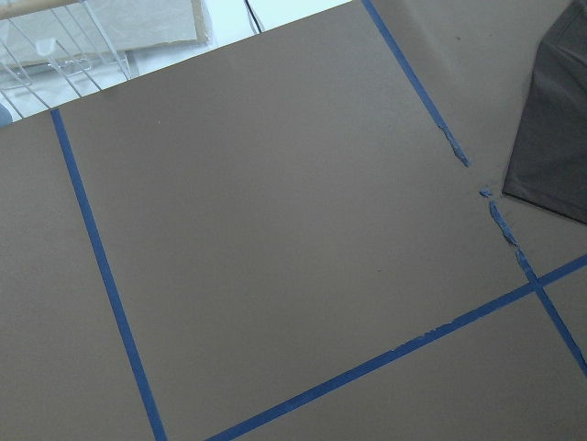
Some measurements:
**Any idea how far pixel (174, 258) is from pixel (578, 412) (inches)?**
16.9 in

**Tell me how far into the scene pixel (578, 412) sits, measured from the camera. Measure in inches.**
16.2 in

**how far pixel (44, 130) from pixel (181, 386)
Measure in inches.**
12.7 in

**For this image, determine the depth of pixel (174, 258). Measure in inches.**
17.6 in

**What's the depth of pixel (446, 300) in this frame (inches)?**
17.3 in

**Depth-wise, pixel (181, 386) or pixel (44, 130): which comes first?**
pixel (181, 386)

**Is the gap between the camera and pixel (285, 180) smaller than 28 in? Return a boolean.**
true

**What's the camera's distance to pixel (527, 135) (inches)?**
19.5 in

